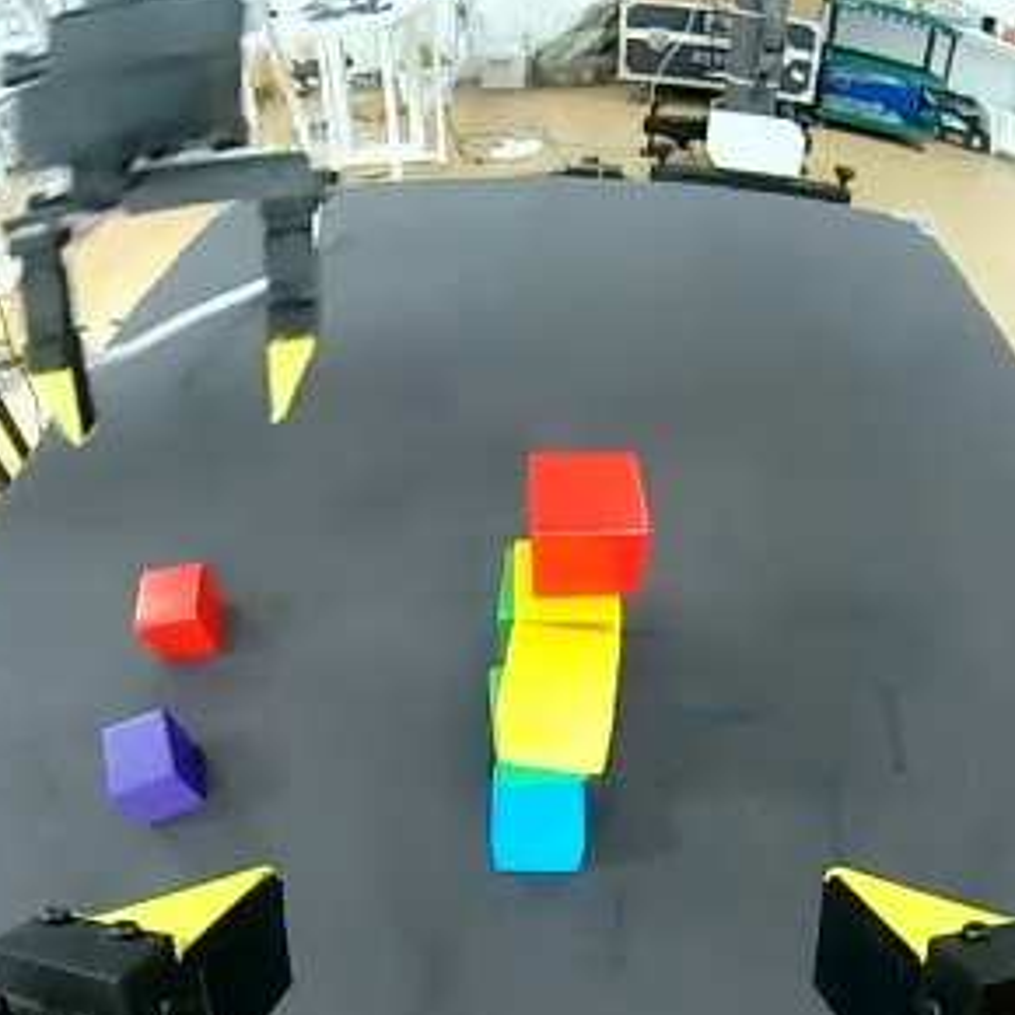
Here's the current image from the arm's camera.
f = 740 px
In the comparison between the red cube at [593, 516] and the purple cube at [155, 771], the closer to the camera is the red cube.
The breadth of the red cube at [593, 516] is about 31 mm.
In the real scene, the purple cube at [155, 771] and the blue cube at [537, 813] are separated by 140 mm, point to point.
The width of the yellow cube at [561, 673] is 29 mm.
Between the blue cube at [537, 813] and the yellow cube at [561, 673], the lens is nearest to the yellow cube.
